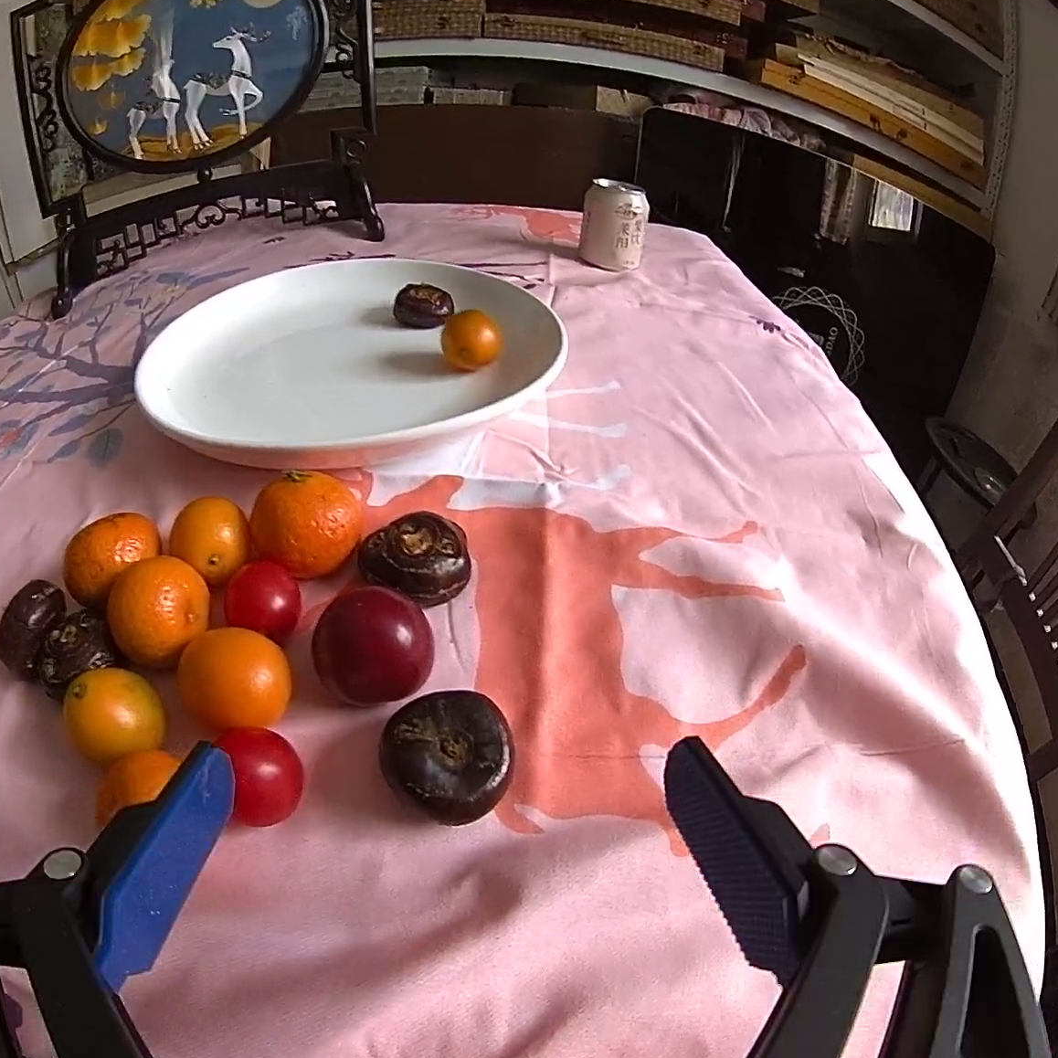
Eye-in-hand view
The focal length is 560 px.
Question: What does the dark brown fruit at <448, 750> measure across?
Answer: 3.9cm

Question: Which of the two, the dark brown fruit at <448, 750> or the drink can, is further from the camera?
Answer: The drink can

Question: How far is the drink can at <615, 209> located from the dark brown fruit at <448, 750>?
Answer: 51.1cm

